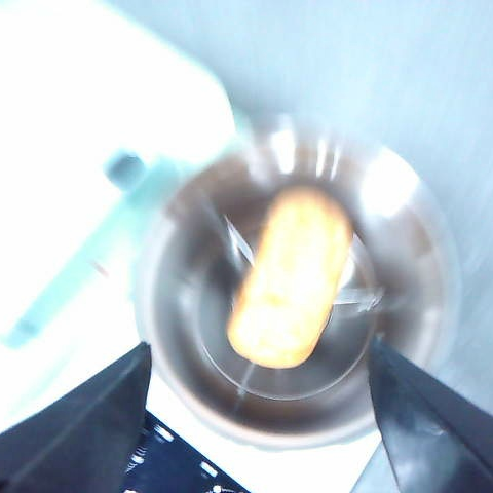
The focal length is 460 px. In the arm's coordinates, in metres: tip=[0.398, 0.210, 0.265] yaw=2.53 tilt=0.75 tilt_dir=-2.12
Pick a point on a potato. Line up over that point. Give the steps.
Potato: pixel (292, 275)
Spot straight below the gripper: (270, 395)
Offset right in the image ≈ 0.010 m
Offset up in the image ≈ 0.051 m
Image right, in the arm's axes = (cos(yaw), sin(yaw)) = (cos(2.53), sin(2.53)) = (-0.819, 0.574)
Image up, in the arm's axes = (-sin(yaw), cos(yaw)) = (-0.574, -0.819)
Move = offset right * image right + offset up * image up = 0.010 * (-0.819, 0.574) + 0.051 * (-0.574, -0.819) = (-0.037, -0.036) m
Goal = tip + move = (0.398, 0.210) + (-0.037, -0.036) = (0.361, 0.174) m
Length of the move = sqrt((-0.037)^2 + (-0.036)^2) = 0.052 m
Lined up before the move (within 0.02 m)? 0.052 >= 0.02, so no
